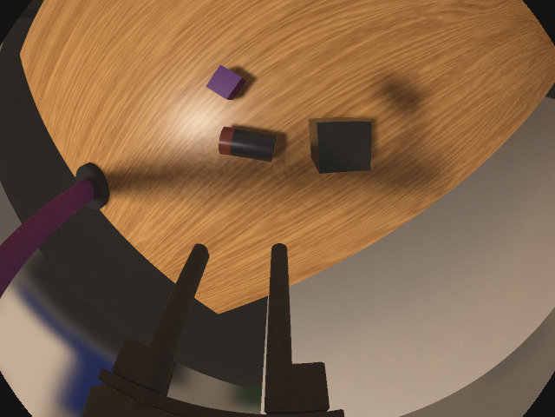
Looking at this photo, is the point at column 87, row 220 farther from the camera than the battery at column 247, row 143?
=> yes
Pick the nearer of the point at column 290, row 102 and the block at column 340, row 144.
=> the block at column 340, row 144
whats closer to the camera the point at column 323, row 244 or the point at column 312, row 49
=> the point at column 312, row 49
Going by depth from the camera, is the point at column 418, row 176 the nearer one relative to the cube at column 225, row 82?
=> no
